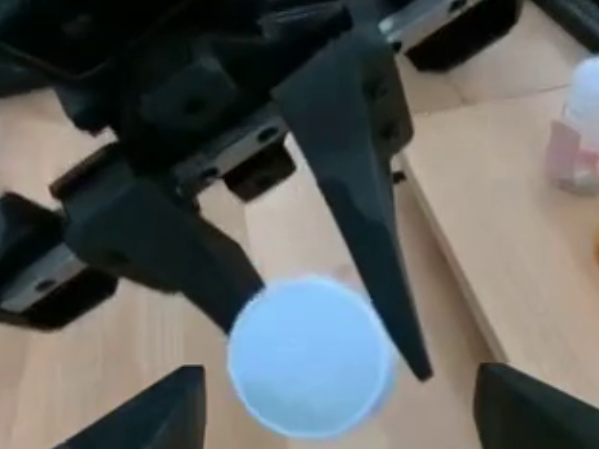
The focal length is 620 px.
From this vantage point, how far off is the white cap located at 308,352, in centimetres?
10.2 centimetres
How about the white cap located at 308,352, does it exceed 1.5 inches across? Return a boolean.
false
